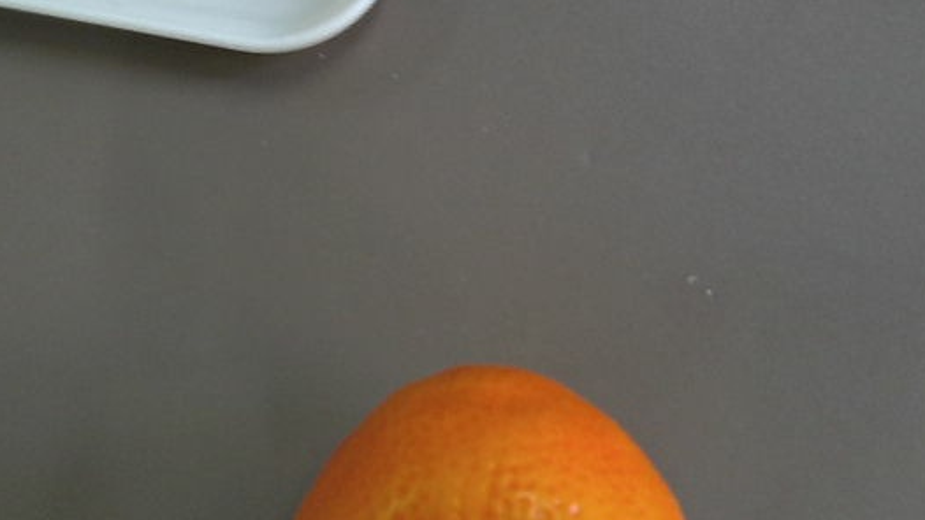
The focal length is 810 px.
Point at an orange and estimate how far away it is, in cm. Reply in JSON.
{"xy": [491, 492], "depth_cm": 13.1}
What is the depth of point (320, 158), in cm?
20.9
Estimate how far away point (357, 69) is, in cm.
21.0
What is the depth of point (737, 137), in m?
0.199
